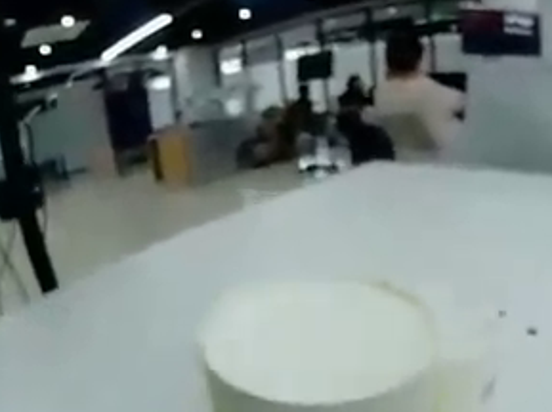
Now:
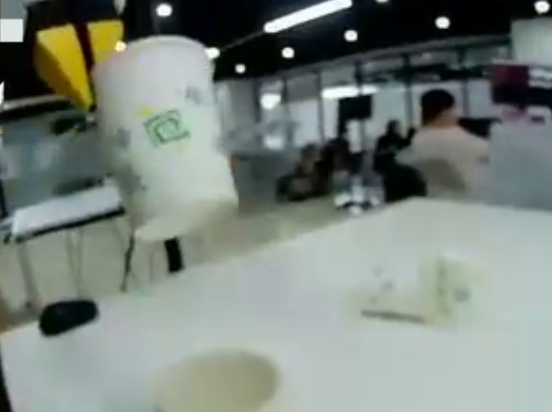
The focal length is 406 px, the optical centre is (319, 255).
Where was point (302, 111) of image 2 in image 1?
[262, 74]
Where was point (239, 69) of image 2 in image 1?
[195, 35]
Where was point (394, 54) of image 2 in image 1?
[356, 10]
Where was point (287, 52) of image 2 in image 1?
[244, 13]
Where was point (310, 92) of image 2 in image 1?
[271, 55]
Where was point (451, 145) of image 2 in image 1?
[420, 99]
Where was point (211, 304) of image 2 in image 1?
[26, 373]
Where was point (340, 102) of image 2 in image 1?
[300, 61]
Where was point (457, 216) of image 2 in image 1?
[428, 184]
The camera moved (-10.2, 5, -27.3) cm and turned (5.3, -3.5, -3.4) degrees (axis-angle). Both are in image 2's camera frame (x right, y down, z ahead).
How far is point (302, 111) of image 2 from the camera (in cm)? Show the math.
Match in image 1: (262, 74)
Lens distortion: too large to triangulate
Depth by eye ≈ 564.8 cm
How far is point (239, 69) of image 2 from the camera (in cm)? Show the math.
Match in image 1: (195, 35)
Lens distortion: too large to triangulate
Depth by eye ≈ 550.4 cm
